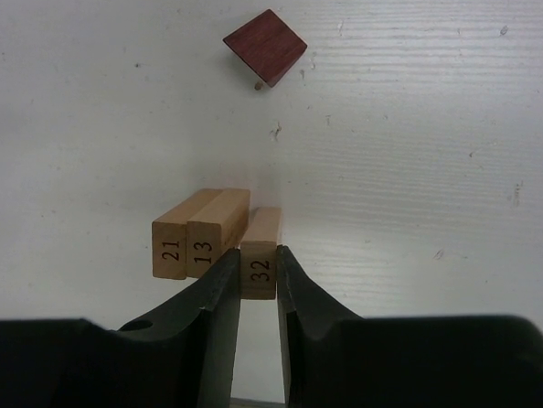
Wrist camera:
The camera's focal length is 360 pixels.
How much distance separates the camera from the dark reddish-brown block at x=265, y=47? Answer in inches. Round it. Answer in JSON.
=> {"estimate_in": 7}
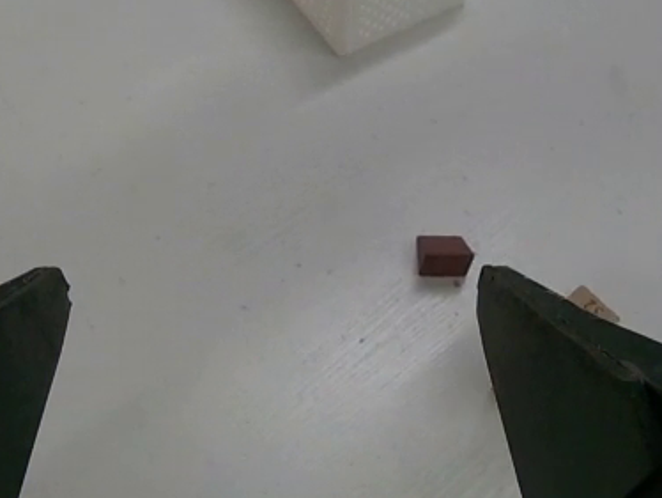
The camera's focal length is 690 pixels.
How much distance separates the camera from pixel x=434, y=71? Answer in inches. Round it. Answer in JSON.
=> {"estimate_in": 20}
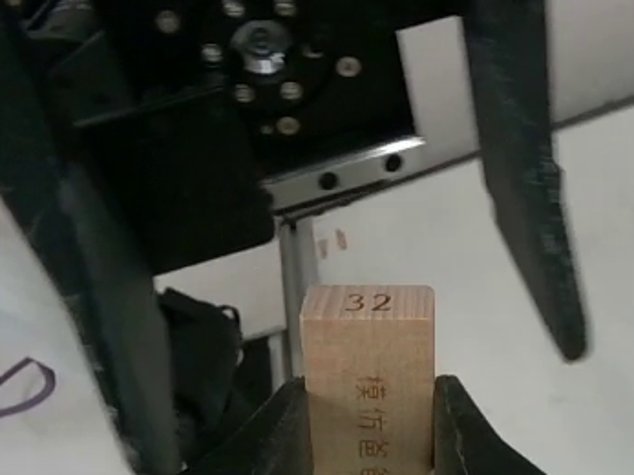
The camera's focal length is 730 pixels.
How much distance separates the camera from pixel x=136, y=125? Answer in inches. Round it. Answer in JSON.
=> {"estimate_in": 7}
